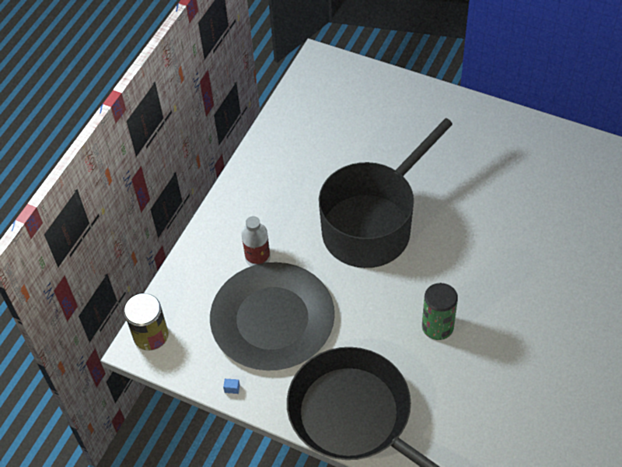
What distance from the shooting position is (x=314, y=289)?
228.9cm

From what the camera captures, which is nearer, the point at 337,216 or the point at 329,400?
the point at 329,400

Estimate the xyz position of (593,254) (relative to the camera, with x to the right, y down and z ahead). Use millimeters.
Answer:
(601, 44, 2326)

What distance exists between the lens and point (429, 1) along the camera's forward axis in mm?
3748

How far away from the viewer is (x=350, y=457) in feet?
6.751

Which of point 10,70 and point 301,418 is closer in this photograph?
point 301,418

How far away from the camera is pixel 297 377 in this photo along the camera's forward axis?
2142 mm

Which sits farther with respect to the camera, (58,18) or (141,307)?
(58,18)

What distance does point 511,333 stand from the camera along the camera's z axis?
2225 millimetres

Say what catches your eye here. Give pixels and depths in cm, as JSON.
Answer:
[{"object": "bottle", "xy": [255, 242], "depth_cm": 226.3}, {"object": "block", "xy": [231, 386], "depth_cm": 215.3}]

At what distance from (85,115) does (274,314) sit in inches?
60.16

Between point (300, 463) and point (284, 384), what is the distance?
0.712 meters

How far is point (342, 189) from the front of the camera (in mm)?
2394

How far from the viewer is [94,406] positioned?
270.5 centimetres

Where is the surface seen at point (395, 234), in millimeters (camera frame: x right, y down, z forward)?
(174, 2, 2252)

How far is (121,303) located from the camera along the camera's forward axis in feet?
8.687

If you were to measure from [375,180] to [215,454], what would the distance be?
917 mm

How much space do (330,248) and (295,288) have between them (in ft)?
0.385
